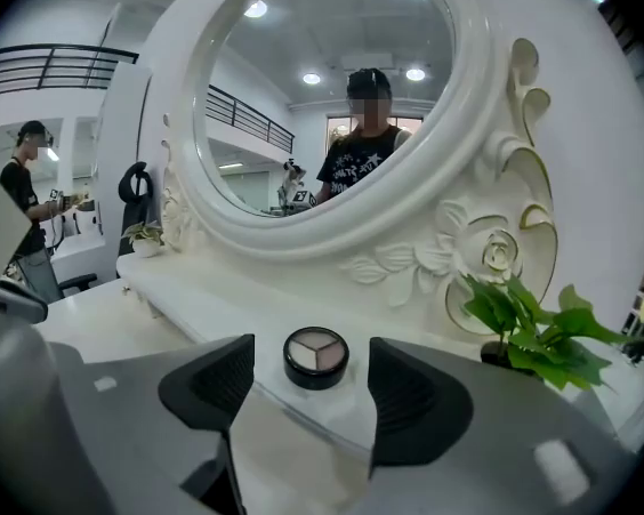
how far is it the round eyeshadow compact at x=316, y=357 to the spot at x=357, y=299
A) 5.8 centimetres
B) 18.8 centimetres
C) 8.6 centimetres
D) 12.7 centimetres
C

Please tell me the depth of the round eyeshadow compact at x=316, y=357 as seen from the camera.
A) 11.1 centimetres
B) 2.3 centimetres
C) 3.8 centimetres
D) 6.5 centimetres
A

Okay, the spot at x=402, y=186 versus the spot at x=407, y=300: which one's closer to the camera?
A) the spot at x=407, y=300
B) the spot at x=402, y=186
B

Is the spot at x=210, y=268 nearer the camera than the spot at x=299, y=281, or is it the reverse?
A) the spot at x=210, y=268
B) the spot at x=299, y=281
B

